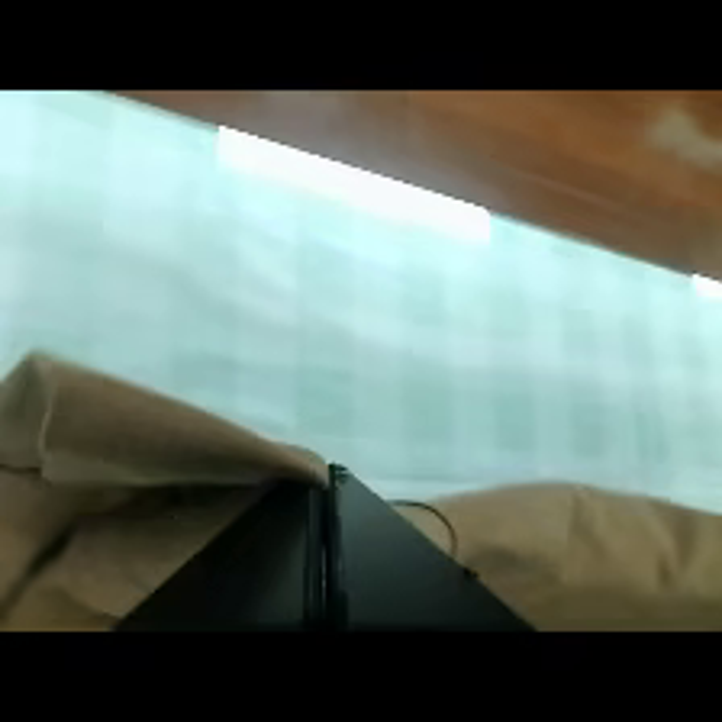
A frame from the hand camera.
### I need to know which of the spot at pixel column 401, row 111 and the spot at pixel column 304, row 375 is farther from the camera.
spot at pixel column 401, row 111

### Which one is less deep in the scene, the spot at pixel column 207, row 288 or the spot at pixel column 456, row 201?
spot at pixel column 207, row 288

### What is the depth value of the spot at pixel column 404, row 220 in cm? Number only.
51.0

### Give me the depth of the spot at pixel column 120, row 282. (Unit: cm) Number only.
39.0

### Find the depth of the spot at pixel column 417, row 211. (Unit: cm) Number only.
51.9

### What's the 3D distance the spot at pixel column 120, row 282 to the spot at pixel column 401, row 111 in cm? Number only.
24.1

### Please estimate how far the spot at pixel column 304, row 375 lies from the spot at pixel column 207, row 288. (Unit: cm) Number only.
7.3

